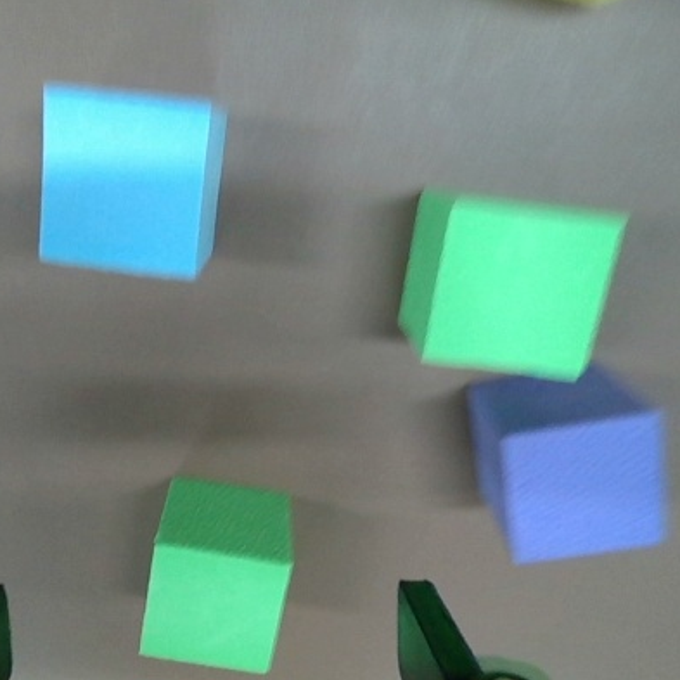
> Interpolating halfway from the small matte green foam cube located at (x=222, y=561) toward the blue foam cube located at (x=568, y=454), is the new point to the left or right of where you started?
right
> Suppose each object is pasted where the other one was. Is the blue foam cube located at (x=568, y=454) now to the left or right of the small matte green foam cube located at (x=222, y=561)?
left
